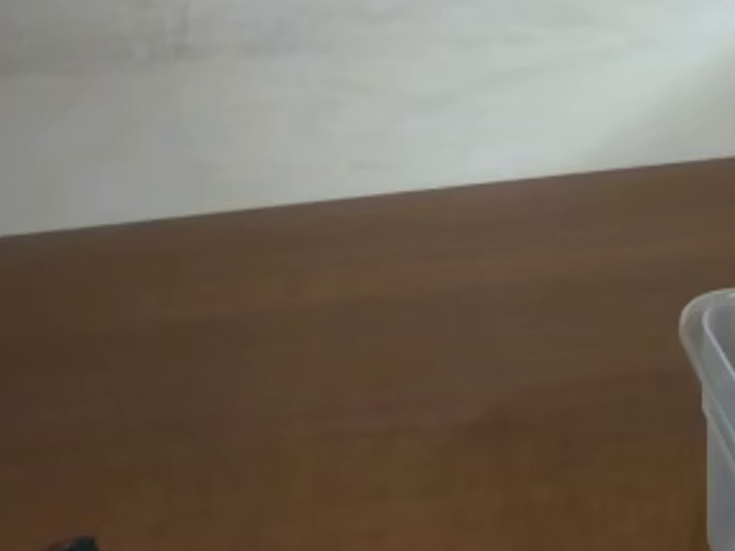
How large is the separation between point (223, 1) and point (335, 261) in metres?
0.190

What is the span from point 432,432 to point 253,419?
9.0 centimetres

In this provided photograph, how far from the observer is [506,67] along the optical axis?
0.582 m

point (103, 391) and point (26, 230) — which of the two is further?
point (26, 230)

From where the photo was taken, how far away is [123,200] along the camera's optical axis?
645 mm

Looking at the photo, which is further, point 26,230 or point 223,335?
point 26,230

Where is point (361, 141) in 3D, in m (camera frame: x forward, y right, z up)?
(0.614, -0.002, 0.097)

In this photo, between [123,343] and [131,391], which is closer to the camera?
[131,391]

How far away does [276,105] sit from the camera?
0.606m

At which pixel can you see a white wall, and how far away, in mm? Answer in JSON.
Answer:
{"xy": [470, 1], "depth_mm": 565}

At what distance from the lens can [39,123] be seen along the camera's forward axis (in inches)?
24.51

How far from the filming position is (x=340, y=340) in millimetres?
468

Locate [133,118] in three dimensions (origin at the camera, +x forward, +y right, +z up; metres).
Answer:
(0.617, -0.158, 0.109)

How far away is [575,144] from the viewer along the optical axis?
604mm

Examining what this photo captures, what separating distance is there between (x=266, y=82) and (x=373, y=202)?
112 mm

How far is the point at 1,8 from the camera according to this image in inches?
23.15

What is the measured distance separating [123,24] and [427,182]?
0.752 ft

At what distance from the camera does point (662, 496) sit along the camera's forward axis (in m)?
0.322
